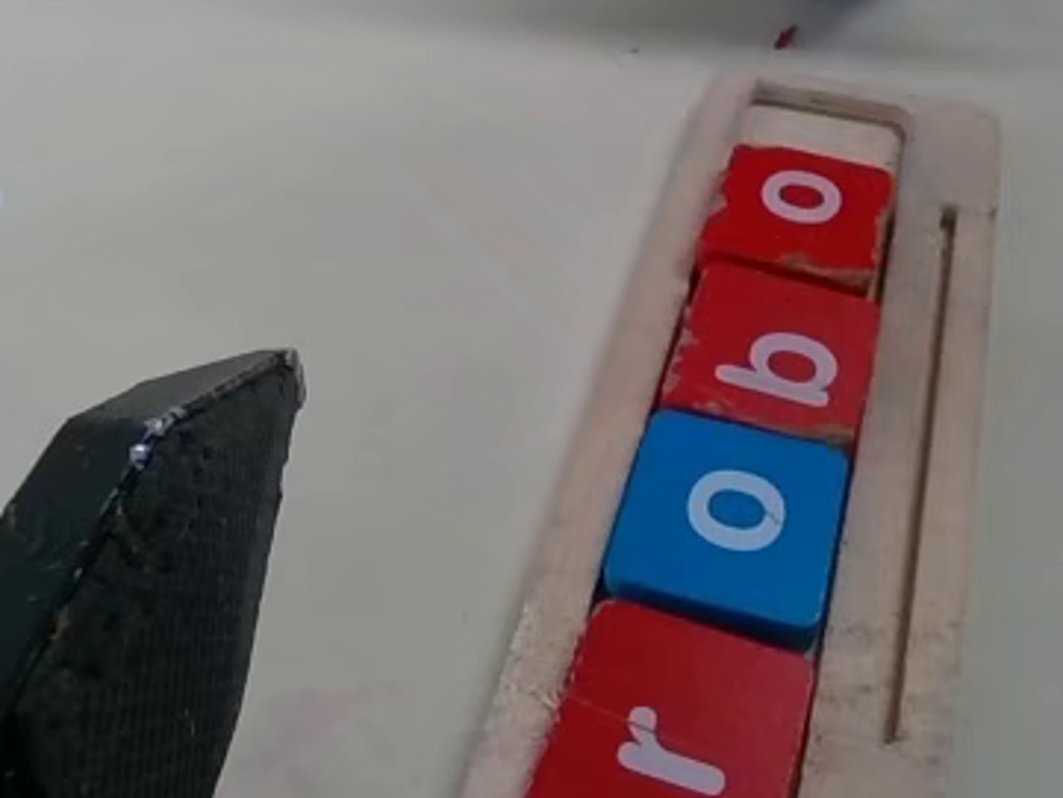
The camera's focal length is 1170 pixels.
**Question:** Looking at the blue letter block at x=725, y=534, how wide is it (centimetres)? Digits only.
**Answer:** 3.1

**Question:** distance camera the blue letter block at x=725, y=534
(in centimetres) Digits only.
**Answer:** 16.9

